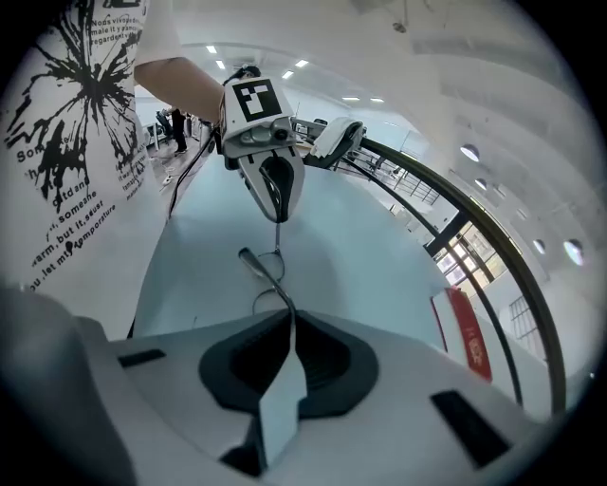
lens-to-spot at (x=269, y=304) distance:
20 cm.
the spot at (x=380, y=121) vs the spot at (x=219, y=296) farther:
The spot at (x=380, y=121).
estimated depth of the spot at (x=291, y=226):
34 cm.
nearer of the spot at (x=194, y=254) and the spot at (x=191, y=212):
The spot at (x=194, y=254).
measured depth of the spot at (x=366, y=308):
23 cm.
